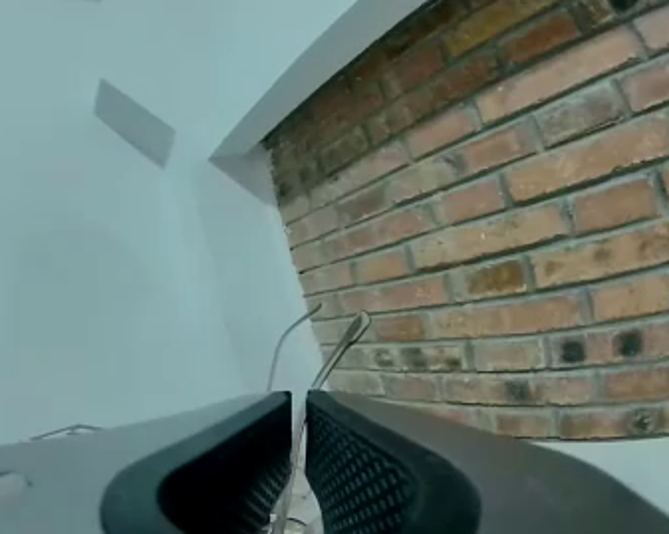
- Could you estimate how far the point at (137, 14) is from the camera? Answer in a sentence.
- The point at (137, 14) sits about 582 millimeters away.
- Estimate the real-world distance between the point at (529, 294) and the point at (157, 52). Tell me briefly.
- Just about 983 millimeters.
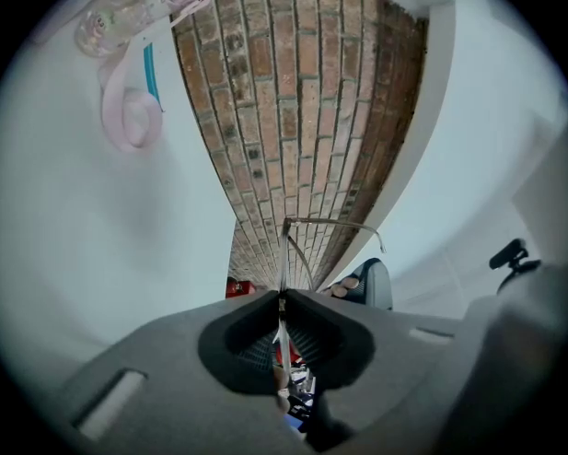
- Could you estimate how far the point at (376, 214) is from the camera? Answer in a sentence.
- The point at (376, 214) sits about 630 millimeters away.
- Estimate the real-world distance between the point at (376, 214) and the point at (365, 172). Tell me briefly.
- Just about 234 millimeters.
